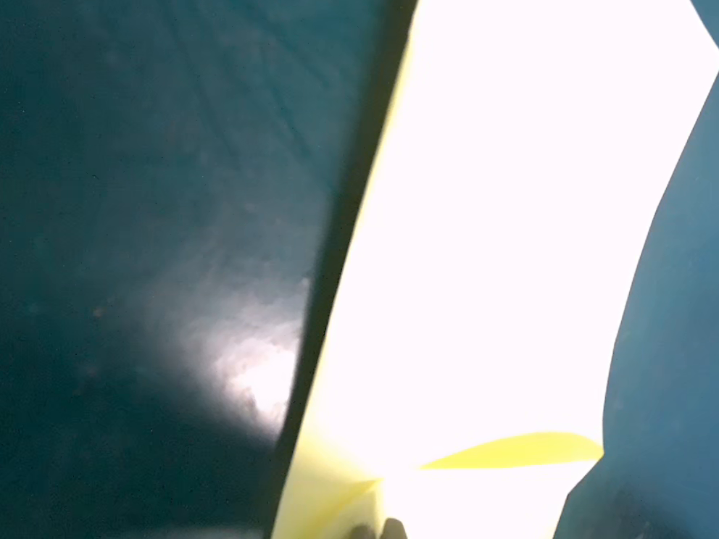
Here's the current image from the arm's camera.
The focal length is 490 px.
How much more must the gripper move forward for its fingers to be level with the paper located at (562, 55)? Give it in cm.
about 3.6cm

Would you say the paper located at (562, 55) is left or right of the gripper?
right

